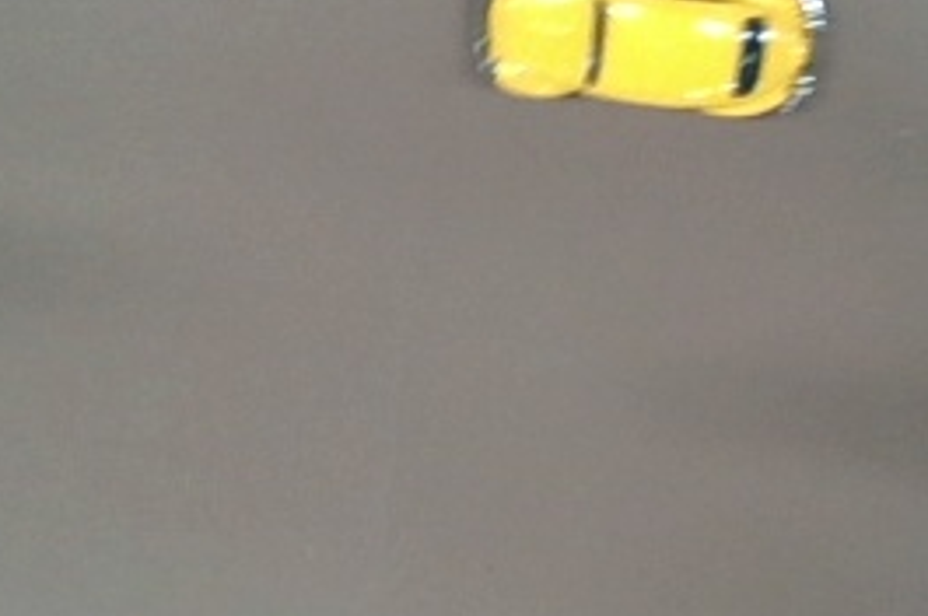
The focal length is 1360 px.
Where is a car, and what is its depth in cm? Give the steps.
Location: (576, 22)
Endpoints: (478, 16), (813, 50)
Span in the image = sqrt((813 - 478)^2 + (50 - 16)^2) = 337 px
Actual span: about 10.9 cm
Depth = focal length * actual span / span in the image = 1360 * 10.9 / 337 = 44.0 cm
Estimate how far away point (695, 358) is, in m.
0.50
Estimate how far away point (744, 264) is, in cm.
48.6
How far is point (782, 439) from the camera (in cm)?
50.9
